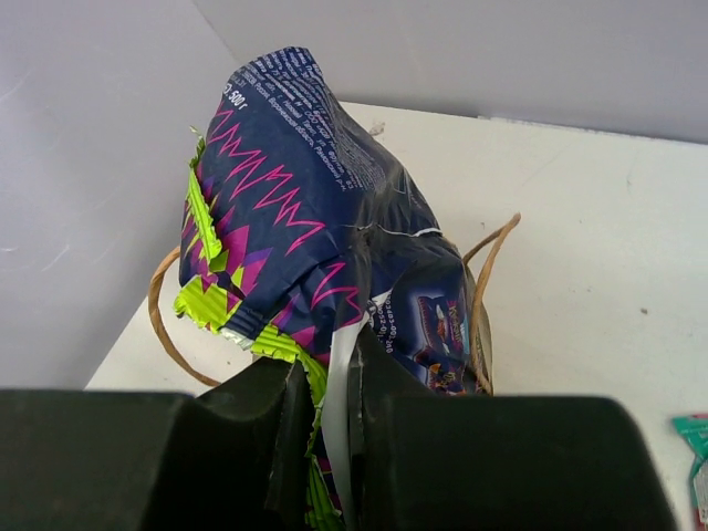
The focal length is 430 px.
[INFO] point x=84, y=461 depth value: 31 mm
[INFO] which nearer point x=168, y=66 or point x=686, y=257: point x=686, y=257
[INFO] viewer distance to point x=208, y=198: 114 mm
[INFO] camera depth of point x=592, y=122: 566 mm
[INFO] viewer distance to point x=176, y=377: 666 mm
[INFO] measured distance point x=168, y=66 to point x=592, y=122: 667 mm
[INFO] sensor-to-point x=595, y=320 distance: 464 mm
